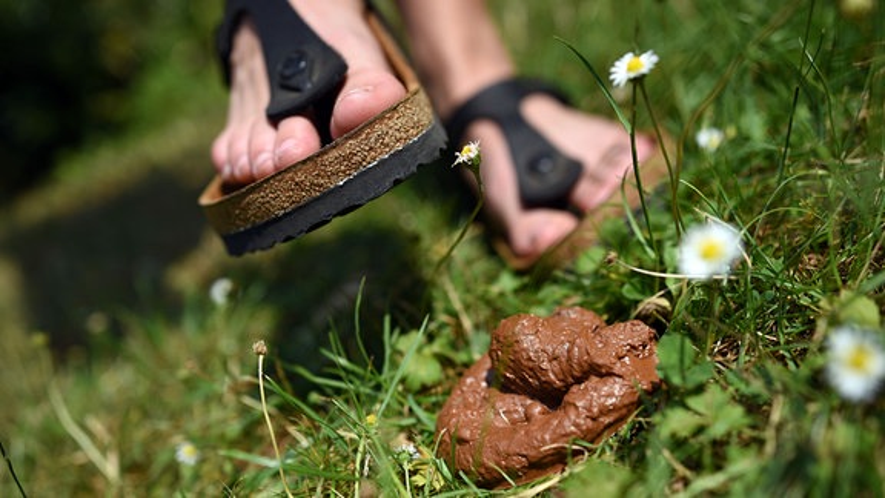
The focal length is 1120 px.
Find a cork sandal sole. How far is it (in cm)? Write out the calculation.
Location: (331, 169)
Edges: (223, 240), (429, 105)
Size in the image = sqrt((429 - 223)^2 + (240 - 105)^2) = 246 px
True size: about 9.8 cm
Distance from the camera = focal length * true size / size in the image = 1120 * 9.8 / 246 = 44.6 cm
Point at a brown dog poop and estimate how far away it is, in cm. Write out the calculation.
Location: (544, 394)
Edges: (441, 457), (652, 329)
Size in the image = sqrt((652 - 441)^2 + (457 - 329)^2) = 247 px
True size: about 8.8 cm
Distance from the camera = focal length * true size / size in the image = 1120 * 8.8 / 247 = 39.9 cm
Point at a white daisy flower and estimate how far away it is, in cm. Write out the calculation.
Location: (855, 363)
Edges: (848, 326), (861, 400)
Size in the image = sqrt((861 - 848)^2 + (400 - 326)^2) = 75 px
True size: about 2.2 cm
Distance from the camera = focal length * true size / size in the image = 1120 * 2.2 / 75 = 32.9 cm
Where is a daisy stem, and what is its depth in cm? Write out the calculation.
Location: (638, 175)
Edges: (633, 85), (658, 258)
Size in the image = sqrt((658 - 633)^2 + (258 - 85)^2) = 175 px
True size: about 6.2 cm
Distance from the camera = focal length * true size / size in the image = 1120 * 6.2 / 175 = 39.7 cm
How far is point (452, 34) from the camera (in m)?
0.570
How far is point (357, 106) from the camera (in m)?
0.451
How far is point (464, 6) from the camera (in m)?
0.576
